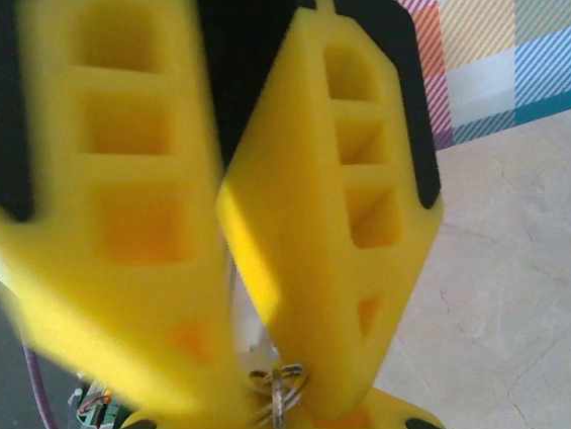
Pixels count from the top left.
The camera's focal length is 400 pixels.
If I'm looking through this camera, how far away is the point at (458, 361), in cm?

31.0cm.

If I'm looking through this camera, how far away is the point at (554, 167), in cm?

43.5cm.

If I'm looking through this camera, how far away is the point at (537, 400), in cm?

27.1cm.

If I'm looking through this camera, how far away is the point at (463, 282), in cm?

36.4cm.

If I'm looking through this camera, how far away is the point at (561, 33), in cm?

51.7cm.

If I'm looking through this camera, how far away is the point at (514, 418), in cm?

26.7cm.

